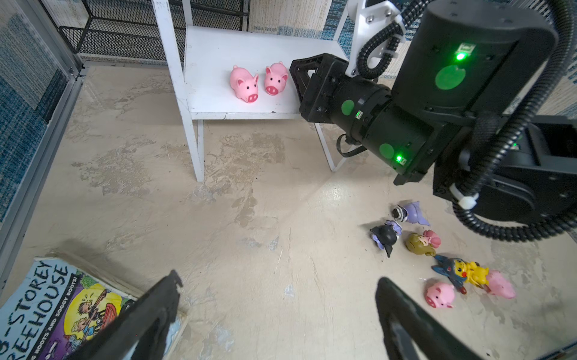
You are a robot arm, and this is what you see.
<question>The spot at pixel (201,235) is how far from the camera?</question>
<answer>33.8 cm from the camera.</answer>
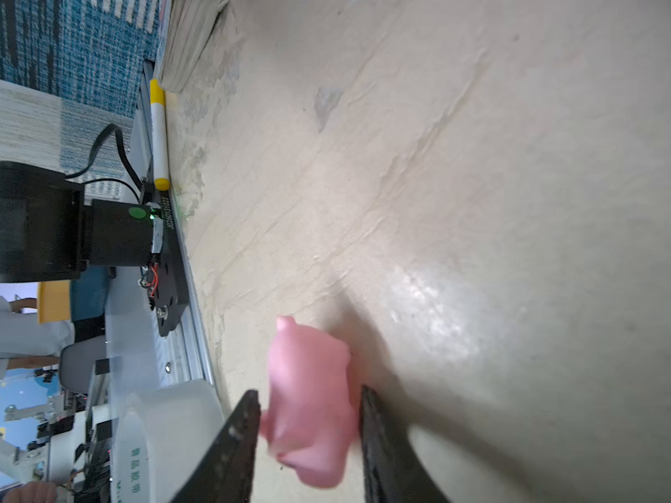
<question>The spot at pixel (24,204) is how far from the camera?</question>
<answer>19.1 cm from the camera.</answer>
